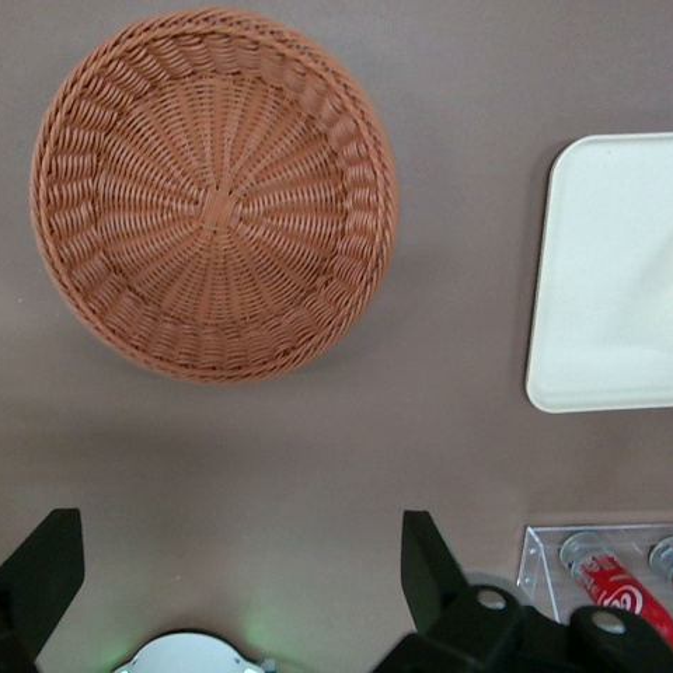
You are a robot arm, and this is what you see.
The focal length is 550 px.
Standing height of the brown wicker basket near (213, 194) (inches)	2.4
